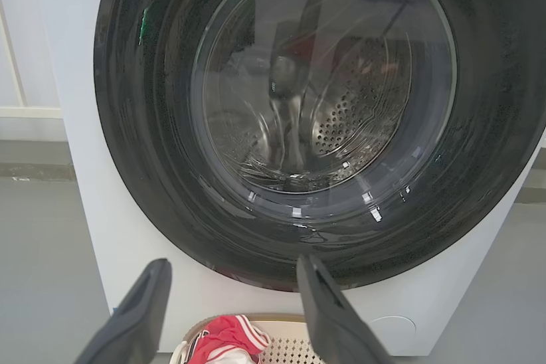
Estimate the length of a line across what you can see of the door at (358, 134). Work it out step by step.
Actual size ≈ 45.2 cm
Opposite edges: (104, 134), (540, 134)
Size in pixels = 540 − 104 = 436 px
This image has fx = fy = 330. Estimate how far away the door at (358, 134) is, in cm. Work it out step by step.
Distance from the camera = focal length × actual size / size in pixels = 330 × 45.2 / 436 = 34.2 cm
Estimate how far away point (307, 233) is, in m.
0.43
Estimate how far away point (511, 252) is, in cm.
90.3
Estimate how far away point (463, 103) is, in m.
0.34
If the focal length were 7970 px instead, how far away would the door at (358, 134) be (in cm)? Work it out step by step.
Distance from the camera = focal length × actual size / size in pixels = 7970 × 45.2 / 436 = 826.2 cm
